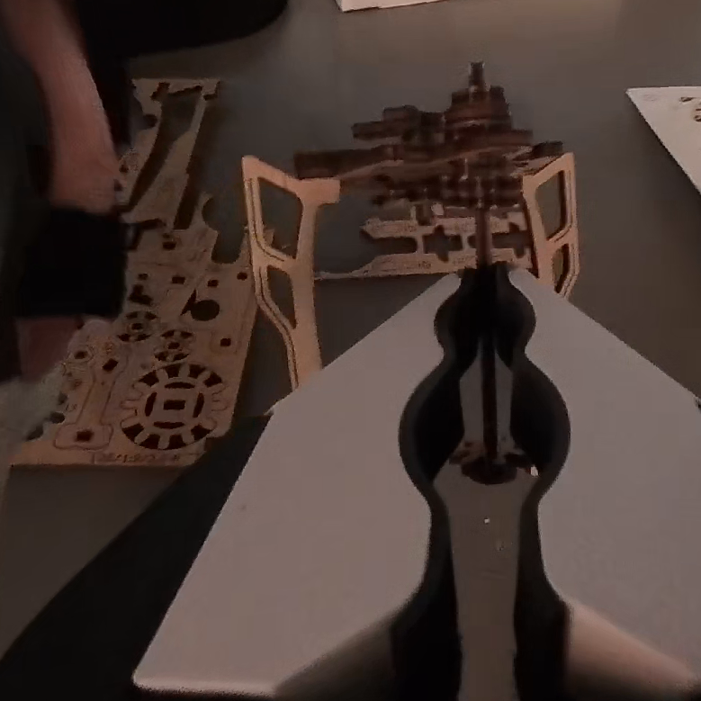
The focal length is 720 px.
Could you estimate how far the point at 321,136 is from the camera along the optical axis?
310mm

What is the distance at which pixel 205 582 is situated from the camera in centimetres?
7.8

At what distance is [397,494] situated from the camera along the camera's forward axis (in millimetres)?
84

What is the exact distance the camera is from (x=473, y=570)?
196 mm

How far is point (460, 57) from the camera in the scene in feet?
1.122

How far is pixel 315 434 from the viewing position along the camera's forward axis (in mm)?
95

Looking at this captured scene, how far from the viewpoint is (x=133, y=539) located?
85 millimetres
